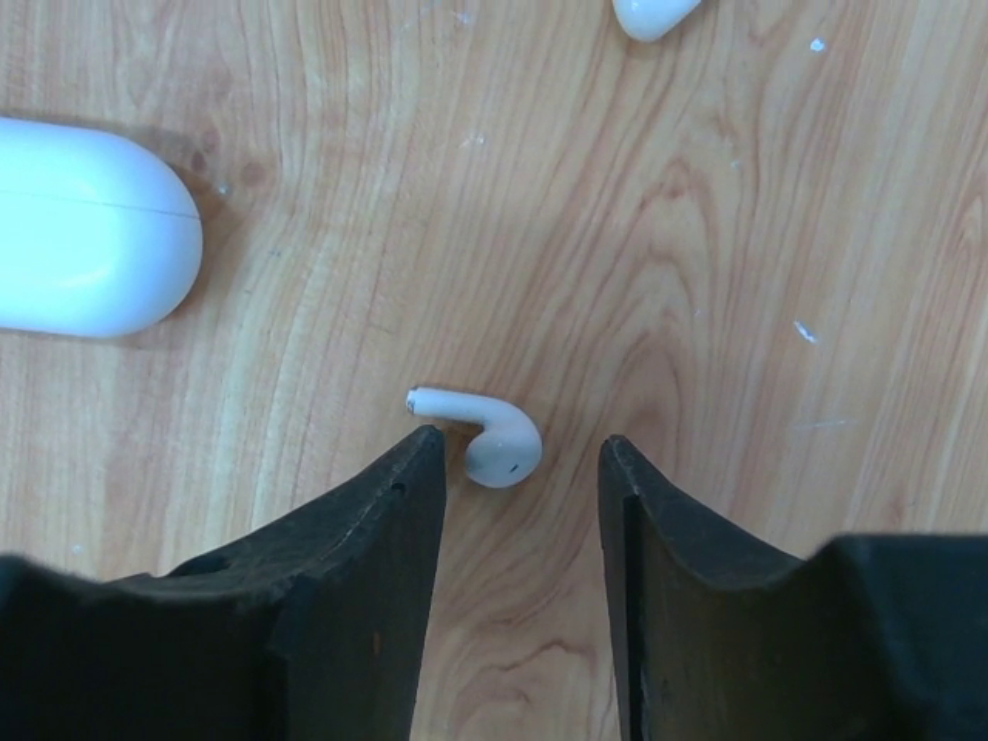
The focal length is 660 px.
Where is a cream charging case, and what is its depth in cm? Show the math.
Pixel: (50, 227)
Endpoints: (32, 329), (56, 125)
Size in pixels = √((56 − 32)² + (329 − 125)²) = 205 px
True size ≈ 3.8 cm
Depth = focal length × true size ÷ size in pixels = 660 × 3.8 ÷ 205 = 12.2 cm
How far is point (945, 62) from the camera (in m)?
0.150
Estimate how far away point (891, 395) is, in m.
0.160
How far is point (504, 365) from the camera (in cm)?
15.2
